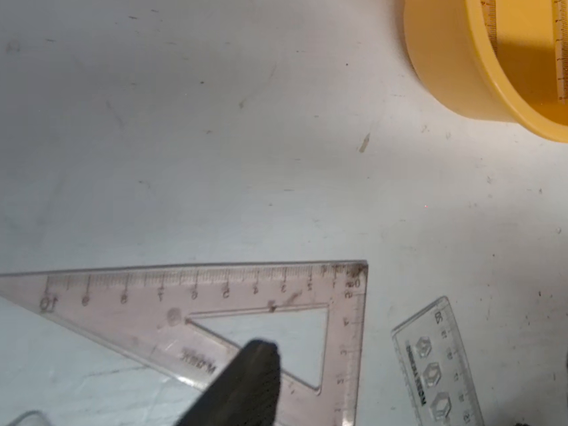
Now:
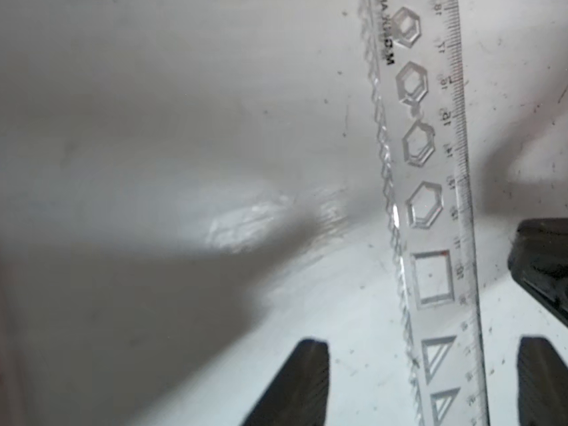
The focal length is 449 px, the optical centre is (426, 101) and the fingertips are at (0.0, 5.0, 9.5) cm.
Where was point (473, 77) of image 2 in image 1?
[555, 294]
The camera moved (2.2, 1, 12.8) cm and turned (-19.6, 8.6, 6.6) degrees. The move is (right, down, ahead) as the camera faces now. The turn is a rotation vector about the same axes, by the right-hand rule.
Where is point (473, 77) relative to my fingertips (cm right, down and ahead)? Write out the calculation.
In image 1: (555, 294)
Lens distortion: small, but non-square pixels can throw off triangulation
Estimated depth ≈ 14.0 cm
Right of the camera = (x − centre x) × depth ÷ focal length = (473 − 426) × 14.0 ÷ 449 = 1.5 cm
Down from the camera = (y − centre y) × depth ÷ focal length = (77 − 101) × 14.0 ÷ 449 = -0.7 cm
From the fingertips = (right, down, depth) − fingertips = (1.5, -0.7, 14.0) − (0.0, 5.0, 9.5) = (1.5, -5.7, 4.5) cm
Would the fingertips close on that exact spot? no
